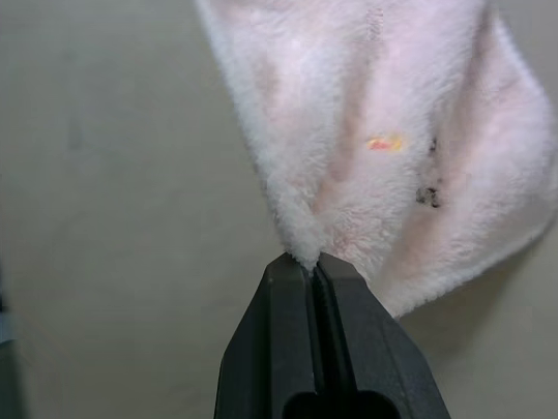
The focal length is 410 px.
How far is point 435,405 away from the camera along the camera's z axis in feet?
0.194

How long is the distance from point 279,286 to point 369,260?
0.147 feet

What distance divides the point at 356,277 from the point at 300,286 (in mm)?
12

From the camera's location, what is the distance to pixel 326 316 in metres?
0.071

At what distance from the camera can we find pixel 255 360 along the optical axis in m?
0.064

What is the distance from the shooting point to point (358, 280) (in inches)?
3.08

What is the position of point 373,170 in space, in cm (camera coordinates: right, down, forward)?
(2.9, -1.2, 12.7)

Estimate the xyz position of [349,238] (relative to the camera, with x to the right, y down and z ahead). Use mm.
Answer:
(19, 8, 111)

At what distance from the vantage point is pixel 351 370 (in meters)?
0.061

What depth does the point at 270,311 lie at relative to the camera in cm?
7.0

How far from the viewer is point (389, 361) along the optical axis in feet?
0.207

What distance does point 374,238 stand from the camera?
115 mm

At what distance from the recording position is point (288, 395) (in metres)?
0.057

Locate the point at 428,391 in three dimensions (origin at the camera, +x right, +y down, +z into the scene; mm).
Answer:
(22, 27, 61)
